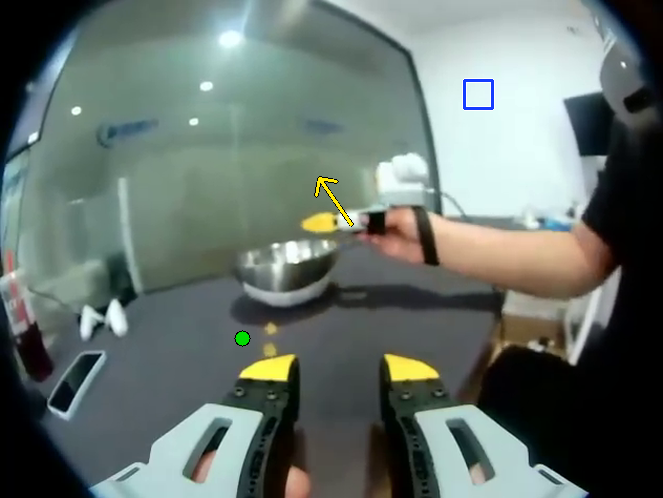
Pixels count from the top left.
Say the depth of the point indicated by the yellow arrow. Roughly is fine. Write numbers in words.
Eighty-eight centimetres
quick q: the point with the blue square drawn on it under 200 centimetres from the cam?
Yep
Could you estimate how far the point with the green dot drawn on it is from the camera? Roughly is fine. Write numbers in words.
Twenty-seven centimetres
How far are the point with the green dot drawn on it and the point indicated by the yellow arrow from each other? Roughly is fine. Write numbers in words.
Seventy-four centimetres
